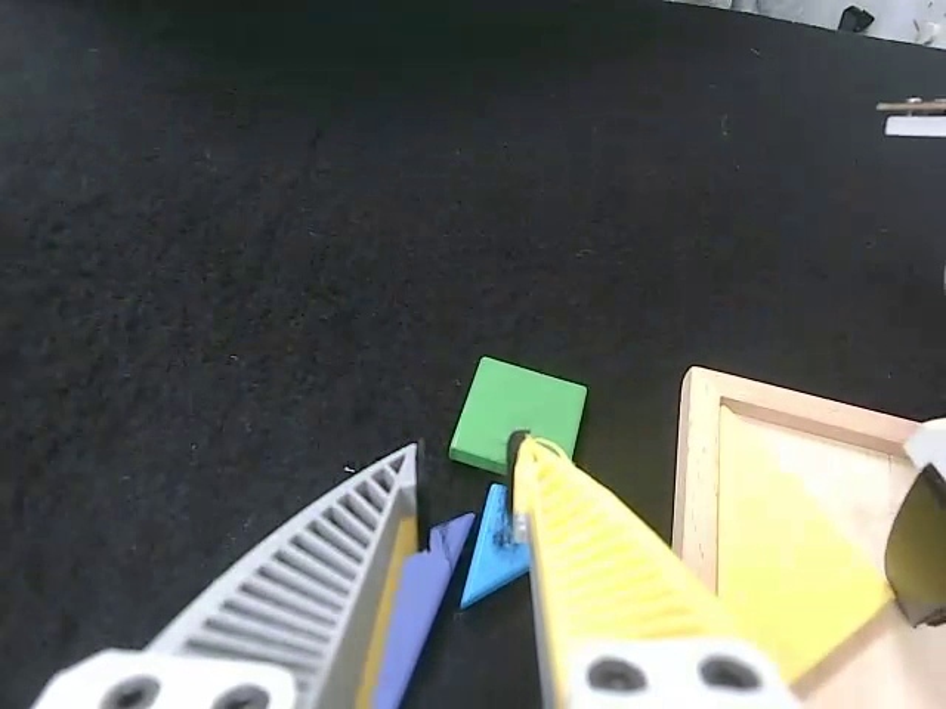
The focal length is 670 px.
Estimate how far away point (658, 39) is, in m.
0.341
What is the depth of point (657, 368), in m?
0.226
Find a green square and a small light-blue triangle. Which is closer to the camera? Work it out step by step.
Green square: at (510, 398), depth ≈ 20.2 cm
Small light-blue triangle: at (500, 560), depth ≈ 17.5 cm
Compare the depths: 17.5 < 20.2
Answer: small light-blue triangle
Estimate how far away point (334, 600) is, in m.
0.090
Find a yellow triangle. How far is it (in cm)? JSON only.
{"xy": [795, 584], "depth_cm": 18.4}
